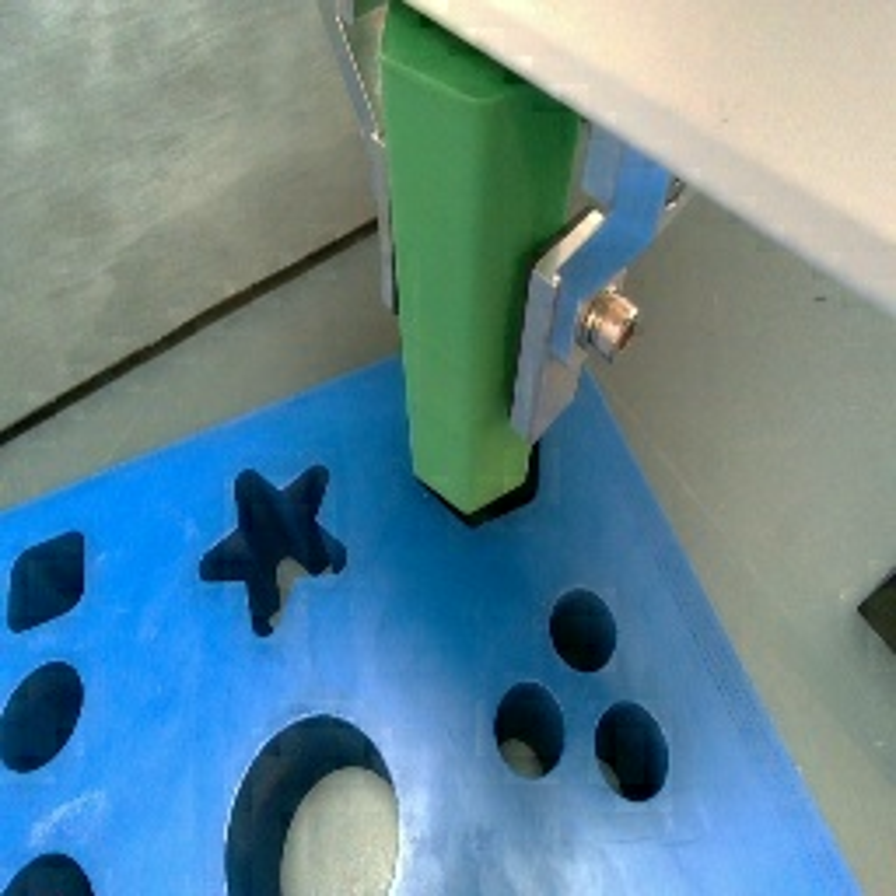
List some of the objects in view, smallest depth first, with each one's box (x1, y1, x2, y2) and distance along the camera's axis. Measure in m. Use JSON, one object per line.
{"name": "blue shape sorter board", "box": [0, 360, 858, 896], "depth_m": 0.149}
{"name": "black object", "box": [0, 662, 84, 774], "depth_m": 0.161}
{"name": "black object", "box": [7, 532, 84, 634], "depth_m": 0.180}

